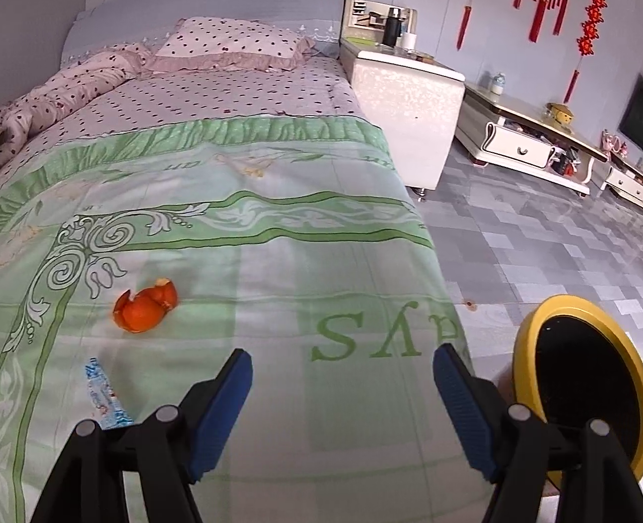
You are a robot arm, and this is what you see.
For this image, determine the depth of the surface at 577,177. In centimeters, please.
184.8 centimeters.
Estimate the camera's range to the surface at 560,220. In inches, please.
58.9 inches.
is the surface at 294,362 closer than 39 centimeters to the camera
Yes.
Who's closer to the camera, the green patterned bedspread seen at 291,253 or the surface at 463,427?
The surface at 463,427.
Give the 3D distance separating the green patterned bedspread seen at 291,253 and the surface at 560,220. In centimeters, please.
194.0 centimeters.
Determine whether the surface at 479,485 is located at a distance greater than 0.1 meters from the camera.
Yes.
